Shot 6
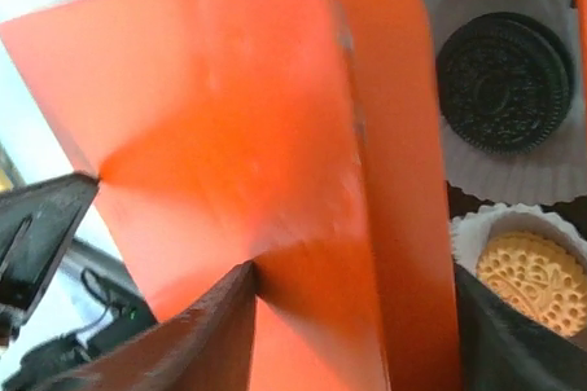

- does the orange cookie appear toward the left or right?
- Right
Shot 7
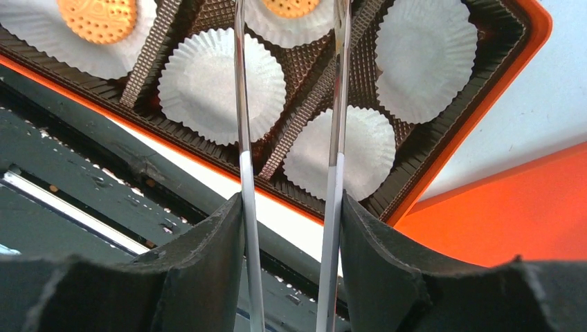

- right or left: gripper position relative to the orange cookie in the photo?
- Right
